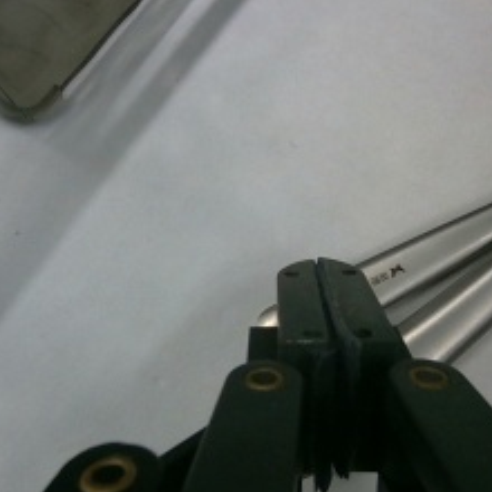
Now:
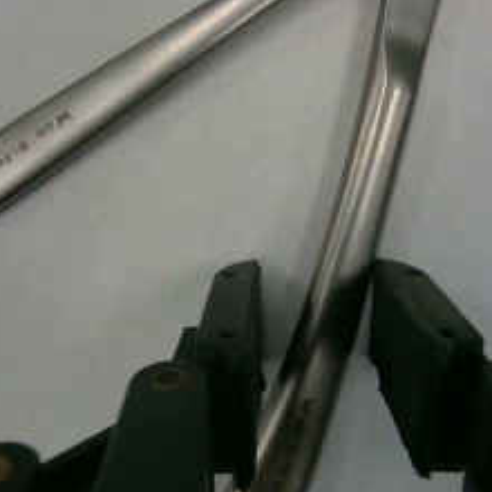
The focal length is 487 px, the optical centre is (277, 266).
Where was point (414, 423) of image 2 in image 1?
on the gripper
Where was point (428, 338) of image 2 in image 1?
on the gripper
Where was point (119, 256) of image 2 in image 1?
hidden
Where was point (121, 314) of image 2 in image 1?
hidden
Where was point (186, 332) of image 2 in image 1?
on the gripper
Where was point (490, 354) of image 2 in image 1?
on the gripper
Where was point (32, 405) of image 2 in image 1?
out of view
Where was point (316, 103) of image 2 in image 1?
out of view
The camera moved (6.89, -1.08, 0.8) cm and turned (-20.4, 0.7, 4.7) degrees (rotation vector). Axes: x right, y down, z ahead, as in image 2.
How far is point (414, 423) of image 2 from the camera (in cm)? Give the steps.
In image 1: it moves with the camera, so can't triangulate
Depth ≈ 7.7 cm
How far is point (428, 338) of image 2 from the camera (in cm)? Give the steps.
In image 1: it moves with the camera, so can't triangulate
Depth ≈ 7.1 cm
